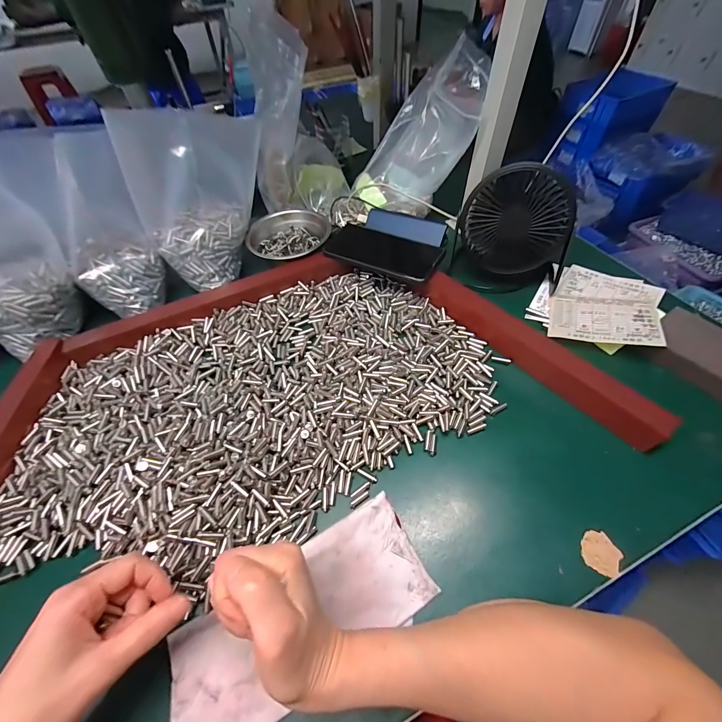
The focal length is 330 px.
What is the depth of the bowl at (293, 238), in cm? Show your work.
Edges: (245, 241), (330, 227)
Physical size ≈ 14.1 cm
Size in pixels = sqrt((330 - 245)^2 + (241 - 227)^2) = 86 px
Depth = focal length * physical size / size in pixels = 330 * 14.1 / 86 = 54.1 cm
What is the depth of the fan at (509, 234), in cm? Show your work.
Edges: (517, 162), (517, 286)
Physical size ≈ 16.3 cm
Size in pixels = 286 - 162 = 124 px
Depth = focal length * physical size / size in pixels = 330 * 16.3 / 124 = 43.4 cm
